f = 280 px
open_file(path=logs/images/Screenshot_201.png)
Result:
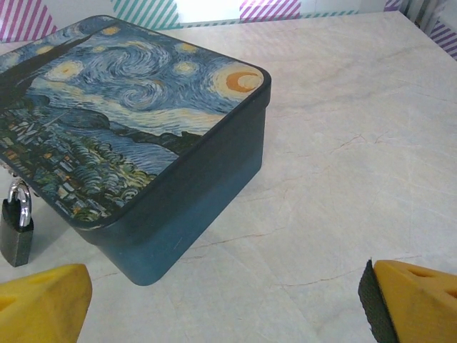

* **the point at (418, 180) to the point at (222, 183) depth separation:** 3 centimeters
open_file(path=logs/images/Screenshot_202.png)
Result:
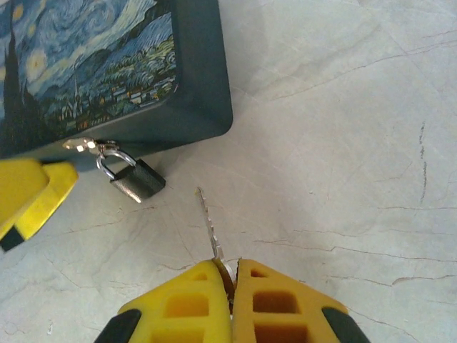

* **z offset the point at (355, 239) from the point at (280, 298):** 9 centimeters
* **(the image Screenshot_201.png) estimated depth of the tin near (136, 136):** 13 centimeters
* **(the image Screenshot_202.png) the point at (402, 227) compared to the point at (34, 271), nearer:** the point at (402, 227)
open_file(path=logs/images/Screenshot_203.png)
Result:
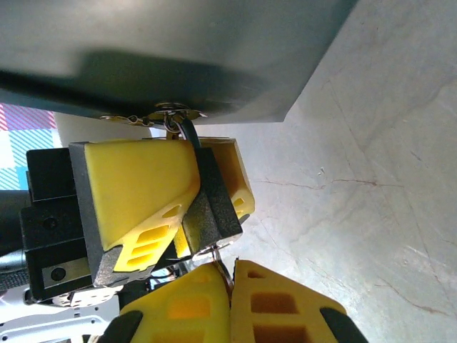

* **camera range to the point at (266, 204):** 23 centimeters
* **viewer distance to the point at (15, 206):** 18 centimeters
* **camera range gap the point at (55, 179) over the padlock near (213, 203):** 5 centimeters
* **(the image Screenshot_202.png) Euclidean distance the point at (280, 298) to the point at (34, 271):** 30 centimeters
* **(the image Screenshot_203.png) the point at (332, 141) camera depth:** 15 centimeters
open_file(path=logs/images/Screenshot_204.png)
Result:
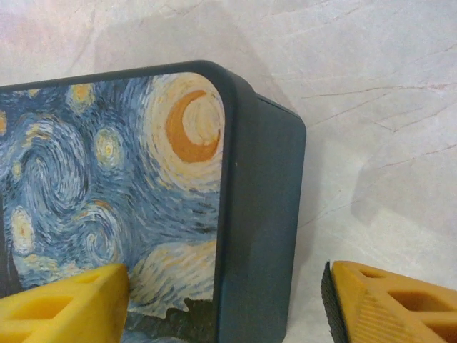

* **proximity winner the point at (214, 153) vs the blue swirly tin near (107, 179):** the point at (214, 153)
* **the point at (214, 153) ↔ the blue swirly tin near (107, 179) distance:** 5 centimeters
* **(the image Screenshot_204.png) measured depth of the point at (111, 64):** 21 centimeters
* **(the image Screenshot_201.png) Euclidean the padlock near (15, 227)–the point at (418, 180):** 26 centimeters
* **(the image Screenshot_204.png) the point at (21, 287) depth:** 13 centimeters
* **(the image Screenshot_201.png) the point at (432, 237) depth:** 17 centimeters
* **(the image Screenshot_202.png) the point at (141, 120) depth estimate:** 16 centimeters
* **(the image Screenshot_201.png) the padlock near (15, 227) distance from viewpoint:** 16 centimeters
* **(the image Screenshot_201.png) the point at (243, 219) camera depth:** 19 centimeters
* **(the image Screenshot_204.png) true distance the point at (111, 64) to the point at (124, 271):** 17 centimeters
